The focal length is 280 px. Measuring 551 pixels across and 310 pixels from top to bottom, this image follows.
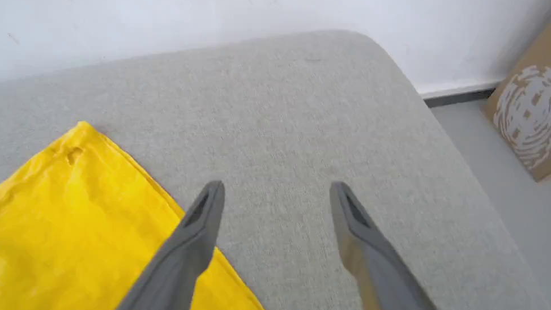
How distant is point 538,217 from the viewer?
58.7cm

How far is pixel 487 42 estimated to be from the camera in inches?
24.94

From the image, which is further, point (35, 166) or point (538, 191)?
point (538, 191)

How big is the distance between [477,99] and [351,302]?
822 millimetres

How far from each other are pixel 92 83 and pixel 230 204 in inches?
10.27

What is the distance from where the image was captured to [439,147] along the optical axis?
29.1 centimetres

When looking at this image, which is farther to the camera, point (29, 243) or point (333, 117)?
point (333, 117)

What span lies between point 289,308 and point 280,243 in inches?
1.91

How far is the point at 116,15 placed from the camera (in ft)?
1.548

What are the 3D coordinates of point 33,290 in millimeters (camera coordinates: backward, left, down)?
(-193, 177, 98)

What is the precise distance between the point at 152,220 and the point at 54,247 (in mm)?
77

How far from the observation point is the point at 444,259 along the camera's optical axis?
21.8 cm

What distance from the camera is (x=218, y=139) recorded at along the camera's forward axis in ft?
0.936

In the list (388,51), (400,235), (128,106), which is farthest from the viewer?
(388,51)

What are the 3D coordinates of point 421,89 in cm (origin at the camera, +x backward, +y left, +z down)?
(-72.3, -37.4, -16.9)

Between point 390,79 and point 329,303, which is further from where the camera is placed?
point 390,79

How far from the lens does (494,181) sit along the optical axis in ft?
2.108

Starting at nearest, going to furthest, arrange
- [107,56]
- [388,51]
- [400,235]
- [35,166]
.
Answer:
[400,235]
[35,166]
[107,56]
[388,51]

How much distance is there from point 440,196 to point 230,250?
0.643 ft

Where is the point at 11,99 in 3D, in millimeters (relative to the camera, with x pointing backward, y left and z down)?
(-348, 331, -70)

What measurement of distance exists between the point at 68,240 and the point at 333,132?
256mm

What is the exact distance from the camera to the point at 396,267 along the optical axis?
0.068 meters

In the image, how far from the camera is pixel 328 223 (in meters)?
0.234
